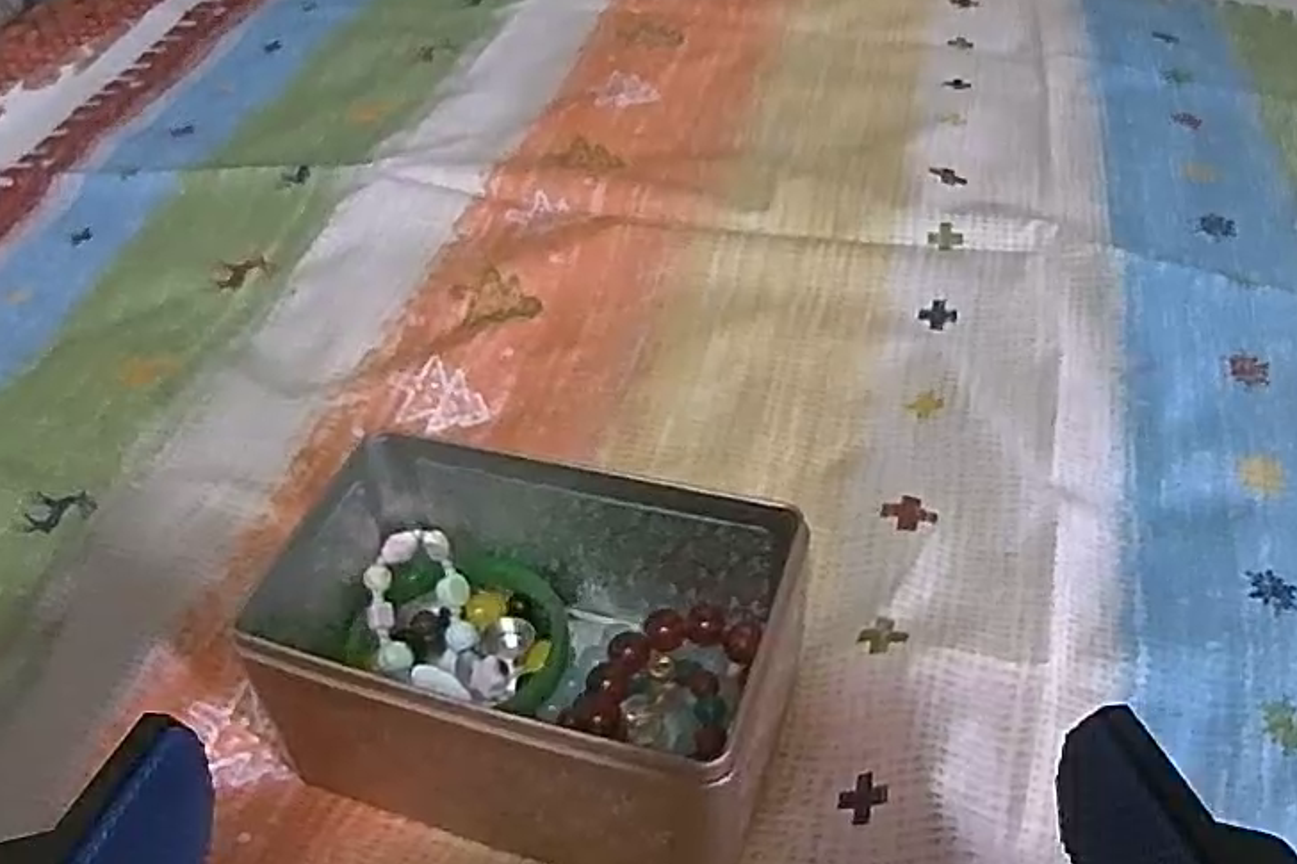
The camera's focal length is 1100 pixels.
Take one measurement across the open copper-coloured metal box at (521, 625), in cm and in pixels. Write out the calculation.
Physical span ≈ 11.4 cm
Edges: (464, 840), (564, 465)
Apparent span = √((564 - 464)² + (840 - 465)²) = 388 px
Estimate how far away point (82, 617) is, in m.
0.353
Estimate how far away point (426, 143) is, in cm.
58.6
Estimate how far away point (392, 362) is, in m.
0.451
